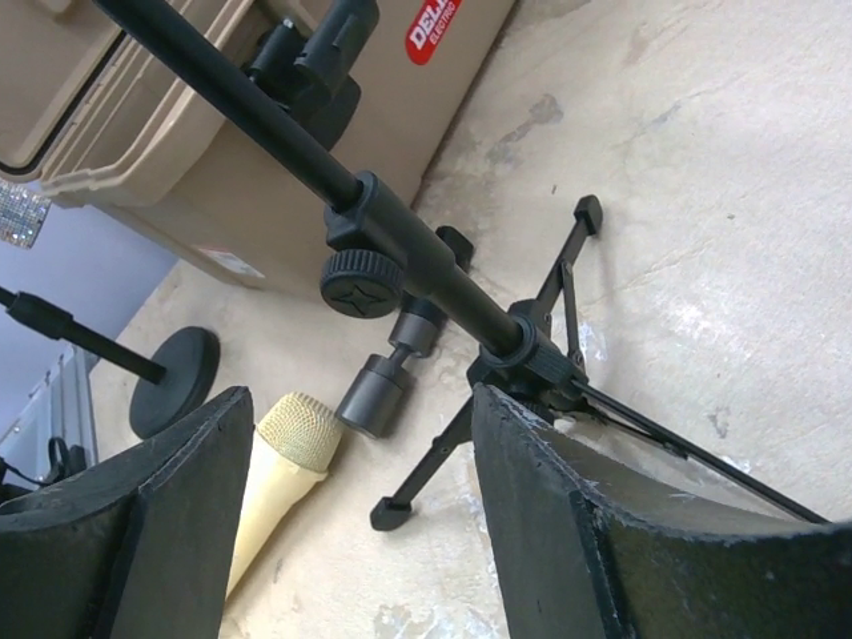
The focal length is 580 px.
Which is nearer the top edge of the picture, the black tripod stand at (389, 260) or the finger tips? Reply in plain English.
The black tripod stand at (389, 260) is nearer the top of the picture than the finger tips.
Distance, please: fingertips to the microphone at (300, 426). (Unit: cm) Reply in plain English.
About 17.2cm straight-line.
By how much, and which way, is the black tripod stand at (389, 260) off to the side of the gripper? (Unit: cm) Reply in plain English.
Roughly 0.9cm right.
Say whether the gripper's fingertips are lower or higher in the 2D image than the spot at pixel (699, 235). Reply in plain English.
The gripper's fingertips are lower in the 2D image.
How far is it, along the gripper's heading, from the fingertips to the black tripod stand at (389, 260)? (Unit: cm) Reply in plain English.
Approx. 3.2cm.
